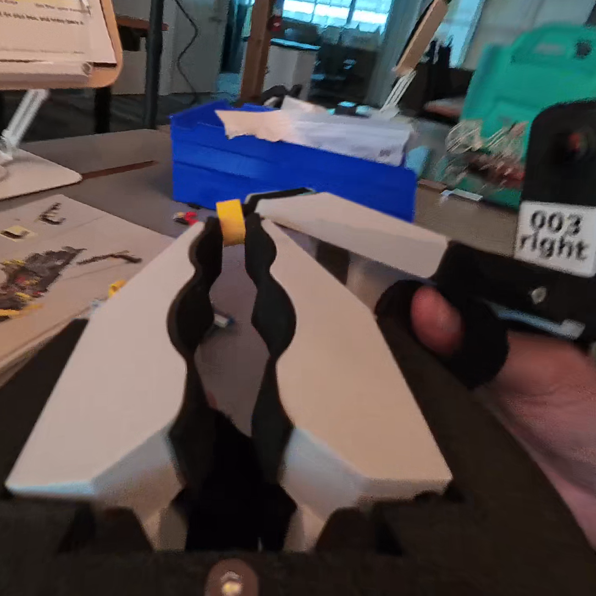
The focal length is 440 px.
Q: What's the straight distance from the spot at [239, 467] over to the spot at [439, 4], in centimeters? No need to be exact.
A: 159
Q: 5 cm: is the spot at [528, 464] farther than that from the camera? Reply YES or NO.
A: YES
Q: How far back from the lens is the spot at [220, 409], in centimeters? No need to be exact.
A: 27
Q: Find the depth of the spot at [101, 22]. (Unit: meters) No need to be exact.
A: 0.48
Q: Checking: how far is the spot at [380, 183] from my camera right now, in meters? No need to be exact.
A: 0.48
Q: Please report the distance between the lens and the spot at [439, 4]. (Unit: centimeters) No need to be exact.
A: 139
